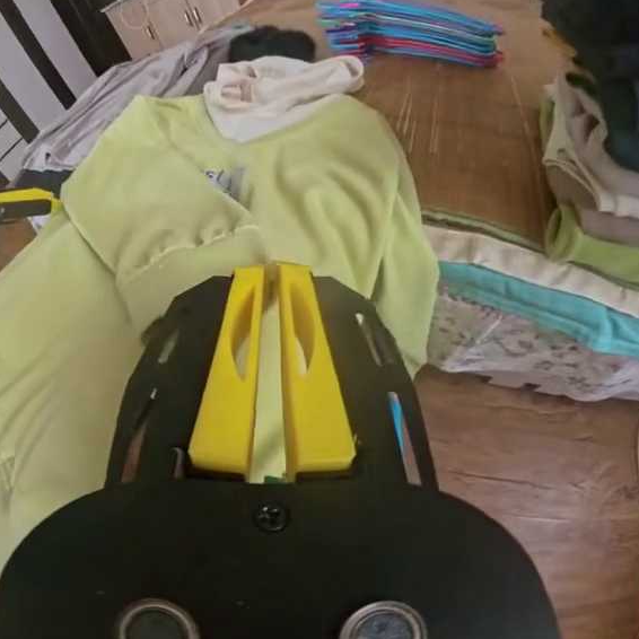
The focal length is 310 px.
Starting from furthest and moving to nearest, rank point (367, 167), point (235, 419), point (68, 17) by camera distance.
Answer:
point (68, 17)
point (367, 167)
point (235, 419)

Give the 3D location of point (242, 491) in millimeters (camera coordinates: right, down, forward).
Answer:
(-13, 32, 53)

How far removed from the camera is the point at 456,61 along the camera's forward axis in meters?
0.528

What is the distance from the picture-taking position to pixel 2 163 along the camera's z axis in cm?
179.0

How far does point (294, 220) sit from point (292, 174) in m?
0.089

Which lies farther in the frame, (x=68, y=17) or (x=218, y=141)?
(x=68, y=17)

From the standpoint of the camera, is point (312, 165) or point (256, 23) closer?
point (312, 165)

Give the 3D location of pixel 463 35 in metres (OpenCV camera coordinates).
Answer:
(0.320, -0.543, 0.436)

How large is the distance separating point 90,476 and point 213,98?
0.613 m

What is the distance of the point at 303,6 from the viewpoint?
101.1 cm

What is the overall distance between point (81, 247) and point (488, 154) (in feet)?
1.988

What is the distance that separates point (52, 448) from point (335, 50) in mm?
820

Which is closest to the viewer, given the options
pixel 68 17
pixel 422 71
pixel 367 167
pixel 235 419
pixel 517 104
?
pixel 235 419

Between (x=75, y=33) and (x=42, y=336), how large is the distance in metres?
4.059

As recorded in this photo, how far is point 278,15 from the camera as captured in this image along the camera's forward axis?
98.8 centimetres

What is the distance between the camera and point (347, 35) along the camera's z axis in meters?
0.501

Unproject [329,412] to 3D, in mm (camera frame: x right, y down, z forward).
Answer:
(3, 22, 73)

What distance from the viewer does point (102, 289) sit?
31.4 cm

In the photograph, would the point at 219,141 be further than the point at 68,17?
No

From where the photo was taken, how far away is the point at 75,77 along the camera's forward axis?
6.771ft

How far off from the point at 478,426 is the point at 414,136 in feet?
2.462

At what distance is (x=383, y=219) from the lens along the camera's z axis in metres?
0.323

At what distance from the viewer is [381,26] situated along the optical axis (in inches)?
19.91
